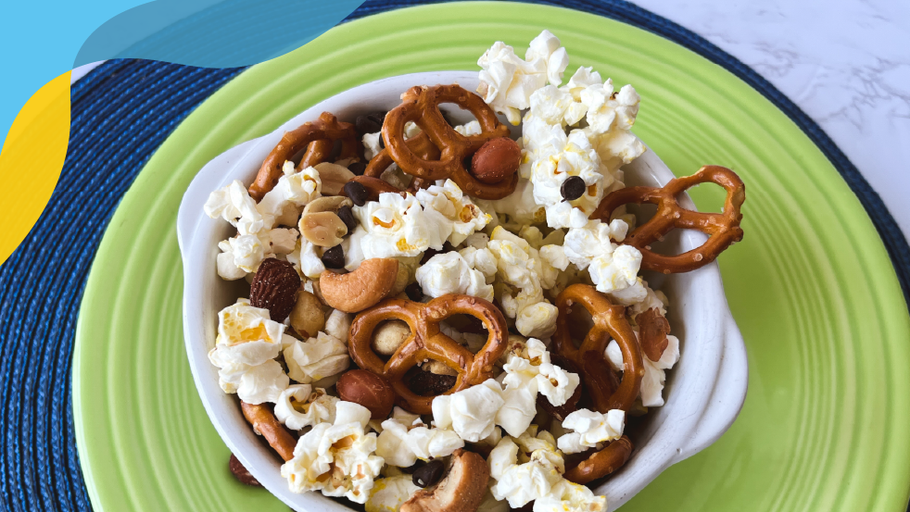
What's the real length of the cashew nut located at <360, 284>, longest dimension, in inches? Return JSON.
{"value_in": 0.9}
will need to grip the cashew nut located at <360, 284>, how wide is it
Answer in inches. Return JSON.
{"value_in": 0.4}
Does the popped popcorn located at <336, 456> measure wider than 2 inches across? Return JSON.
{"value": false}
